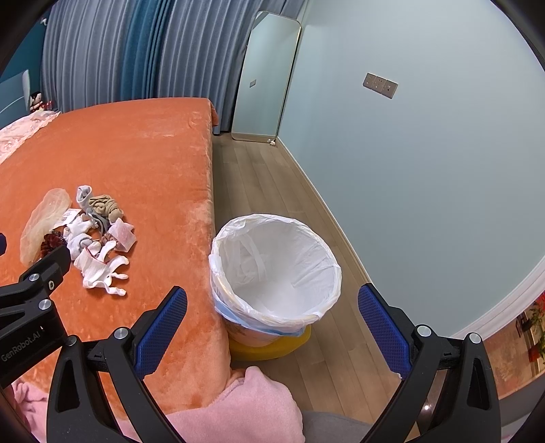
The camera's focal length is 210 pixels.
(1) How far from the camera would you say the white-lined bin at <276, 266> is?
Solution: Looks like 55.0 centimeters.
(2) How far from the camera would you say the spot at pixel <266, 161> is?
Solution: Looks like 180.9 centimeters.
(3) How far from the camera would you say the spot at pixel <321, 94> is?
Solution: Looks like 133.1 centimeters.
